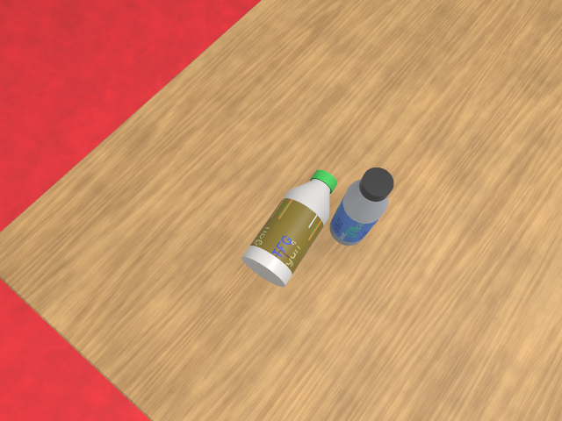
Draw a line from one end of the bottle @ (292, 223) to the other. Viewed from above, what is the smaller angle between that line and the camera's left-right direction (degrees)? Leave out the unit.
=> 57
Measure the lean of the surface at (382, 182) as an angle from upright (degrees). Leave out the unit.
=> 90
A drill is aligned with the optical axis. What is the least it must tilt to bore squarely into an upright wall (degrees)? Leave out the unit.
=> 69
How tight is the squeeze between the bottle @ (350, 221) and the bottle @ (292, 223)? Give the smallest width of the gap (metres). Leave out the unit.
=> 0.005
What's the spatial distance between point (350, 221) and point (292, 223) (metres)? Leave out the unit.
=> 0.062
